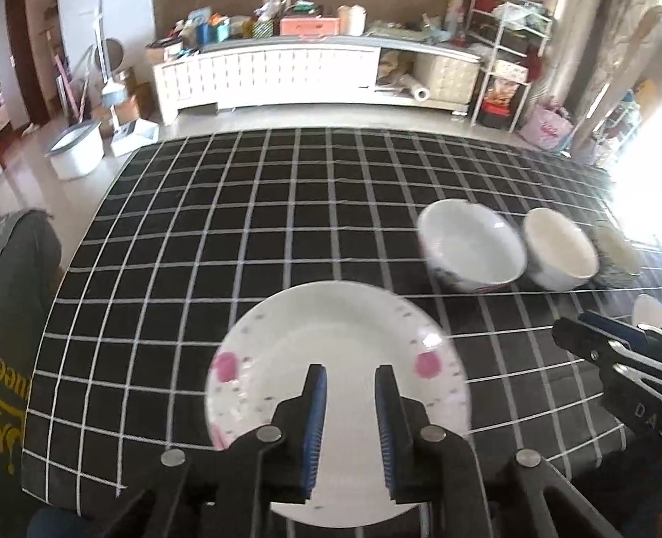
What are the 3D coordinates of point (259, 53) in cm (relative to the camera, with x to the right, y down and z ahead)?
(-35.2, -103.0, 122.0)

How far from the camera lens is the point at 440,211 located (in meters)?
0.309

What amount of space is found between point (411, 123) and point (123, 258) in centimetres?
153.2

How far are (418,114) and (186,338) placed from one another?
67.32 inches

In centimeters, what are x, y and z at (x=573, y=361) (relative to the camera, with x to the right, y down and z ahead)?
(26.1, 9.6, 25.4)

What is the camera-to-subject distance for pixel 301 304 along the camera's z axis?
23.9cm

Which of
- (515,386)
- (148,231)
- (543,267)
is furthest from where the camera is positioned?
(148,231)

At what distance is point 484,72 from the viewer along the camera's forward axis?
1333mm

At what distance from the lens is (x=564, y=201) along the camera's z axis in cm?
44.1

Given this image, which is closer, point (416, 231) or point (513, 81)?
point (416, 231)

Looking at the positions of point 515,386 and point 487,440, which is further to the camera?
point 515,386

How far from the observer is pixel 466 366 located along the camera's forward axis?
25.3 centimetres

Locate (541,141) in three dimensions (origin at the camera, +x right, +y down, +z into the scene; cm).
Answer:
(124.0, -79.3, 146.5)

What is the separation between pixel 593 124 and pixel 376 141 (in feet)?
6.508

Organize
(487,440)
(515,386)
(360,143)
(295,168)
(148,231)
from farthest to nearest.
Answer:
(360,143), (295,168), (148,231), (515,386), (487,440)

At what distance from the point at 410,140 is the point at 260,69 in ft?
3.911

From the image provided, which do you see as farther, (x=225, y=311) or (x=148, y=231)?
(x=148, y=231)

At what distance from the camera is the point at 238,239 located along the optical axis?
336mm

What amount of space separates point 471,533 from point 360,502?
171mm

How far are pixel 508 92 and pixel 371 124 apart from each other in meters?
0.861

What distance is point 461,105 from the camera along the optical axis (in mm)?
1548

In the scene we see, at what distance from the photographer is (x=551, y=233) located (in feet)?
1.048

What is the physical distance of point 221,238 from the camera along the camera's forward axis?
0.337m
